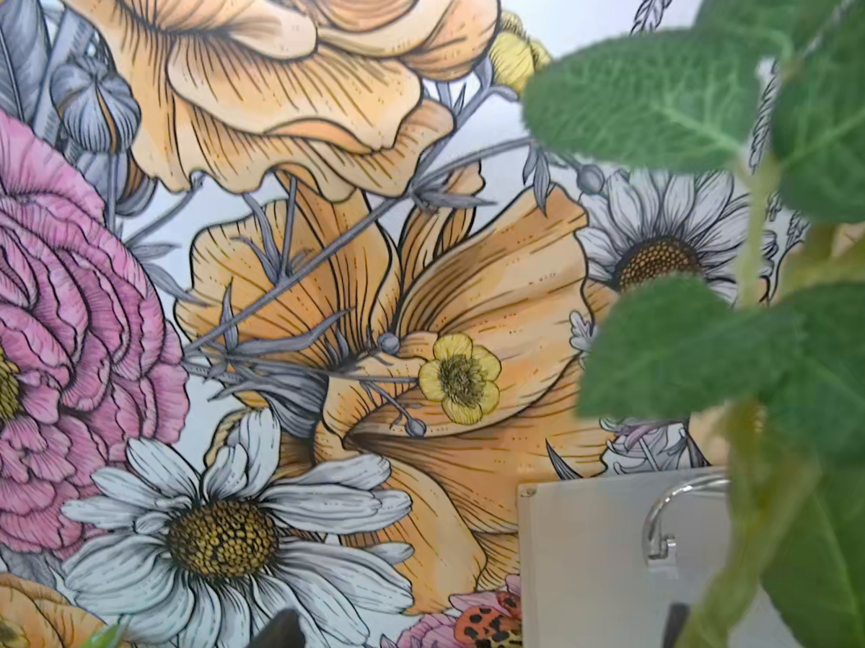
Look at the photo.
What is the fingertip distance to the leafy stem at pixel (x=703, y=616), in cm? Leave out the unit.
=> 4.0
